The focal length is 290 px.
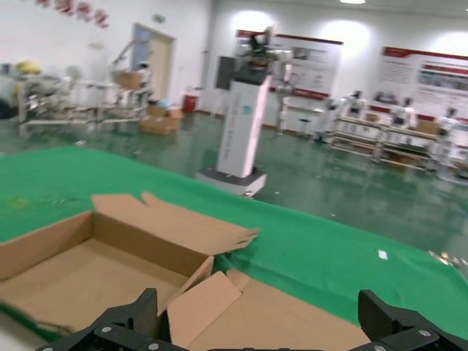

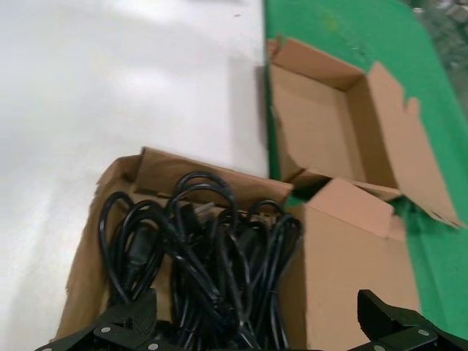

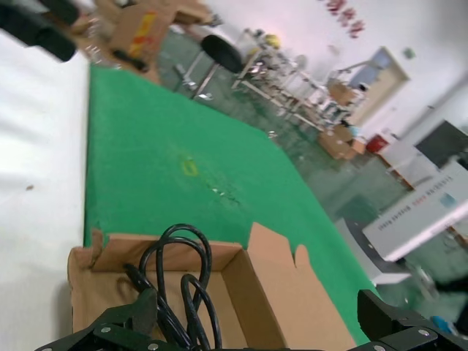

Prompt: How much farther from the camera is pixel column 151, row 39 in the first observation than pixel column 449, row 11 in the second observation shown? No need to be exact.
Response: 2.1 metres

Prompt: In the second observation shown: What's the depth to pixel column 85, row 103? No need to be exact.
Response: about 0.3 metres

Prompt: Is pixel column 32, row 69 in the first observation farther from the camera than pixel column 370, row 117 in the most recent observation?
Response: nope

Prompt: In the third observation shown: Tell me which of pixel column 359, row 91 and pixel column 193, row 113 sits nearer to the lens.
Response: pixel column 193, row 113

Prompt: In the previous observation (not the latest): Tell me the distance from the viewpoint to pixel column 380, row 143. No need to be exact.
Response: about 0.5 metres

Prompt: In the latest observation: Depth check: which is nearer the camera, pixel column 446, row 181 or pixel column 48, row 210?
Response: pixel column 48, row 210

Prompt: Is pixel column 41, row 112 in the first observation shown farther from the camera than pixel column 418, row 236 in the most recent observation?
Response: yep

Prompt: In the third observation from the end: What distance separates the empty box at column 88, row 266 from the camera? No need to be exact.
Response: about 0.4 metres

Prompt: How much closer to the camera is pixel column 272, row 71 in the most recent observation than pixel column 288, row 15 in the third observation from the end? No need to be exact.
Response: 1.5 metres

